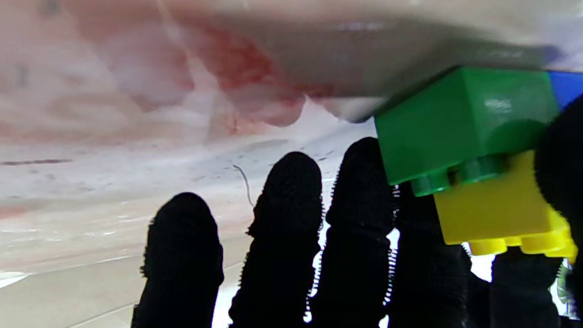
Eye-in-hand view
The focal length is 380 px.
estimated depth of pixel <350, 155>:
11.1 centimetres.
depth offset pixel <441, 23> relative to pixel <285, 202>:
-4.5 centimetres.
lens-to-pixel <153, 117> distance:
7.9 centimetres.
